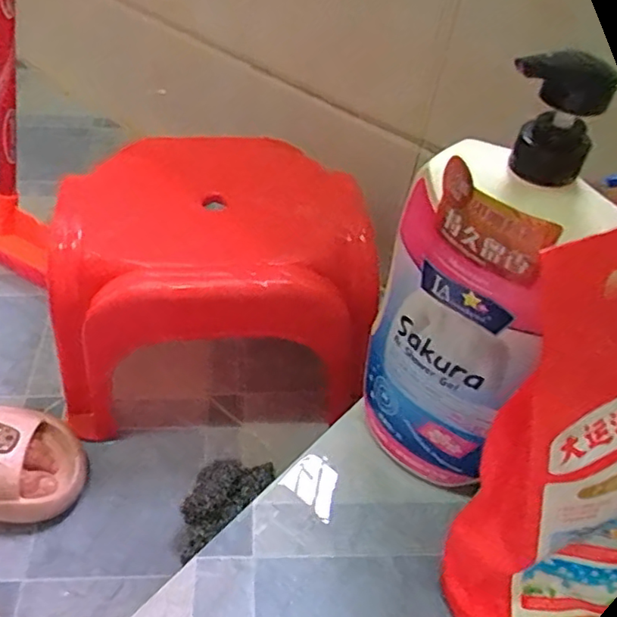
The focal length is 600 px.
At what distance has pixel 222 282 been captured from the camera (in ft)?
1.803

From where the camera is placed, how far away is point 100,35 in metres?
1.023

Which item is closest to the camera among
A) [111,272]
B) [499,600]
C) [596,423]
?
[596,423]

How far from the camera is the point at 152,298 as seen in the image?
1.789ft

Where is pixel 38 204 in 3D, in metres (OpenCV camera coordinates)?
(-0.431, -0.167, 0.946)

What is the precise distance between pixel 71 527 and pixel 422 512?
0.361 metres

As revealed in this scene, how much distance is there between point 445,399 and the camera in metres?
0.408

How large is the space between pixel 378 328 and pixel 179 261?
0.222 metres

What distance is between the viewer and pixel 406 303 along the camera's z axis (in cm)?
39.9

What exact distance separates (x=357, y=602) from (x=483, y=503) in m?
0.138

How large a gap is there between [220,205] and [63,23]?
2.174 ft

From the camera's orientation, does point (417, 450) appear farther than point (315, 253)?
No

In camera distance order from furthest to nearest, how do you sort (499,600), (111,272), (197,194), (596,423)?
(197,194) → (111,272) → (499,600) → (596,423)

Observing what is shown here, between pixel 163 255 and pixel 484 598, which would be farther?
pixel 163 255

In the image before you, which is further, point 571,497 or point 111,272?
point 111,272

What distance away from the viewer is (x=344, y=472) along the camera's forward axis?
1.591 ft

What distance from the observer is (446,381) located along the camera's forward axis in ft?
1.302

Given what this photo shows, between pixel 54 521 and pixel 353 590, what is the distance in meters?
0.336

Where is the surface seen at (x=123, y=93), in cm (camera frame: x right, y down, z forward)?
(-32.7, -37.8, 105.8)

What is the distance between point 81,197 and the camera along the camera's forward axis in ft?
1.991

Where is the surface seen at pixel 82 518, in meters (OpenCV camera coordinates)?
(-0.233, 0.216, 0.598)

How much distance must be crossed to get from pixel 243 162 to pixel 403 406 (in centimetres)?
35.1

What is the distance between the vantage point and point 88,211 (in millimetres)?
590
